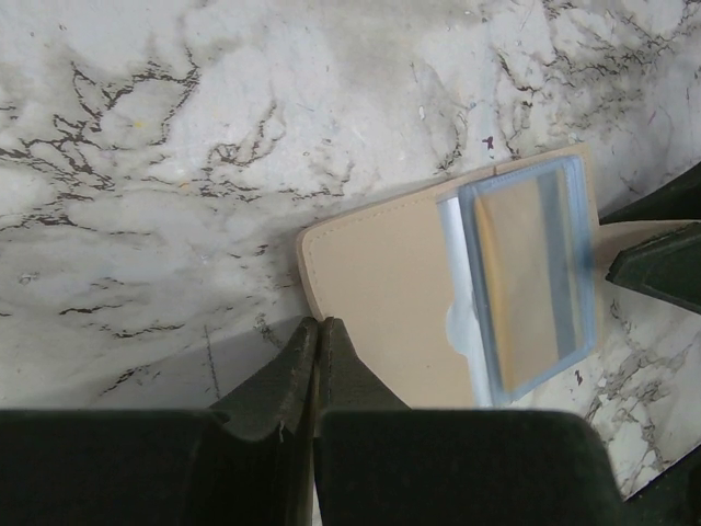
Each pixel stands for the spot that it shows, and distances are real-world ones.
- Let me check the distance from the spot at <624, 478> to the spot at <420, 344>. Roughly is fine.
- 21 centimetres
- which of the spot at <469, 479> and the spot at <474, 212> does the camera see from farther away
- The spot at <474, 212>
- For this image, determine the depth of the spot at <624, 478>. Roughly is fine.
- 29 centimetres
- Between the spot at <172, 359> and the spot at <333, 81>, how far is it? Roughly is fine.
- 10 centimetres
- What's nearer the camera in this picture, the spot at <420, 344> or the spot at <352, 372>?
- The spot at <352, 372>
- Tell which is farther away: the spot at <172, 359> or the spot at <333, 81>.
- The spot at <333, 81>
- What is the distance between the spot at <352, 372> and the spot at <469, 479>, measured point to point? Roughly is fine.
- 7 centimetres
